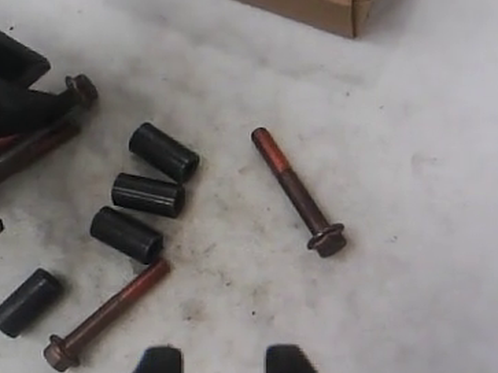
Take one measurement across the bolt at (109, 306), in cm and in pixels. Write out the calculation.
Physical size ≈ 6.8 cm
Endpoints: (51, 365), (150, 266)
Size in the image = √((150 - 51)² + (365 - 266)²) = 140 px
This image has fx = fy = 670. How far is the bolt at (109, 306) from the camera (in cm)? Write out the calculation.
Distance = focal length · physical size / size in the image = 670 · 6.8 / 140 = 32.5 cm
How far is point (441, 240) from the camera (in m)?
0.327
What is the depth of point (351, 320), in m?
0.326
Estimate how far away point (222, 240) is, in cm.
34.6
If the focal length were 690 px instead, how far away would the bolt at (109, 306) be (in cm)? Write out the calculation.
Distance = focal length · physical size / size in the image = 690 · 6.8 / 140 = 33.5 cm
